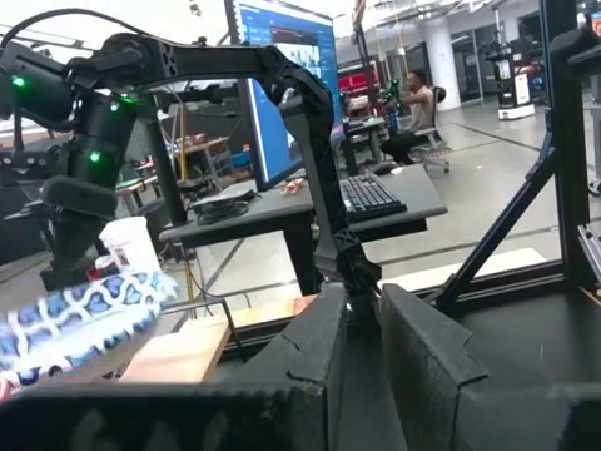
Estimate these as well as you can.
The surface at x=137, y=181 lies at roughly 489.7 centimetres from the camera.
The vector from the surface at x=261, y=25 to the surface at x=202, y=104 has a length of 35.3 centimetres.
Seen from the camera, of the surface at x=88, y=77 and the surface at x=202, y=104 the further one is the surface at x=202, y=104.
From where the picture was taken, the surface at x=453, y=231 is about 312.8 centimetres away.
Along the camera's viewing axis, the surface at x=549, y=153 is 58.4 centimetres out.
